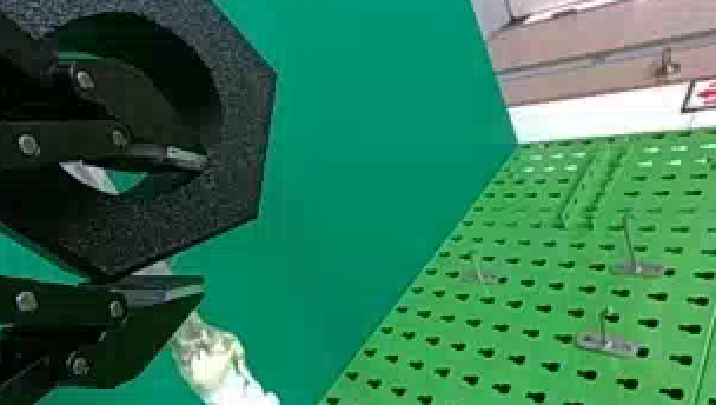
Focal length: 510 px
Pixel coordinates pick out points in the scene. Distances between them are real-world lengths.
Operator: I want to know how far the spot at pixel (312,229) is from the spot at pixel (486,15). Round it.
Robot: about 226 centimeters
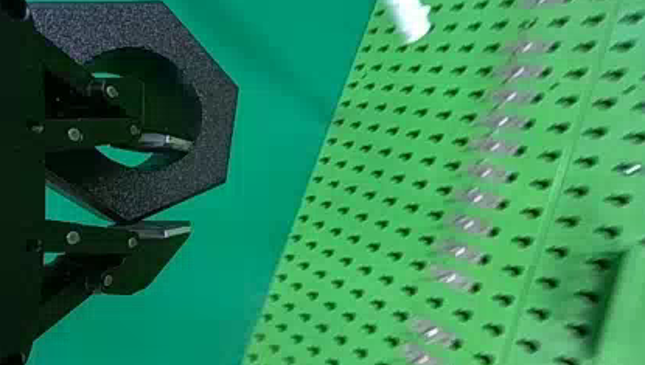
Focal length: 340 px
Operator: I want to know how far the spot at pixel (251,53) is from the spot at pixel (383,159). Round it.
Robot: about 34 centimeters
